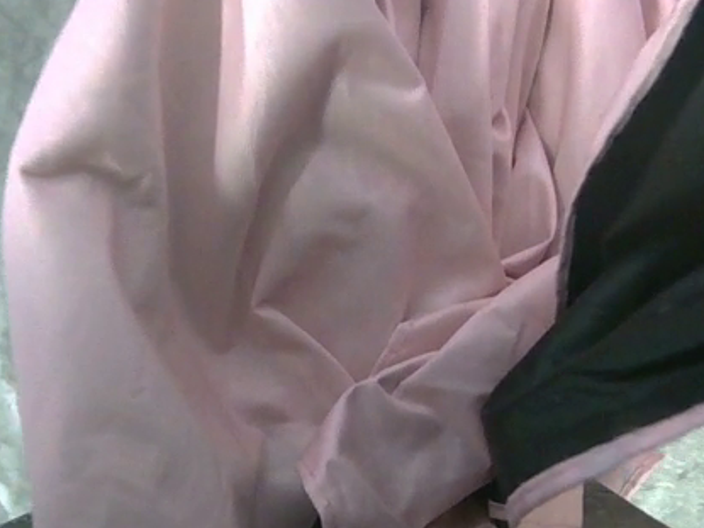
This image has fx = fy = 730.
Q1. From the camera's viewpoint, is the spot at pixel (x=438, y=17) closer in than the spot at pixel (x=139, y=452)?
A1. No

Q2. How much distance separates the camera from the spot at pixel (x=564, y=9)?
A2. 13 cm

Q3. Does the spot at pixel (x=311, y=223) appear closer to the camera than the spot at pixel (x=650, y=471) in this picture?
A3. Yes

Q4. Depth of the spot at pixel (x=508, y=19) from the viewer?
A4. 13 cm

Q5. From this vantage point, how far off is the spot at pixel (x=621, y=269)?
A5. 7 cm

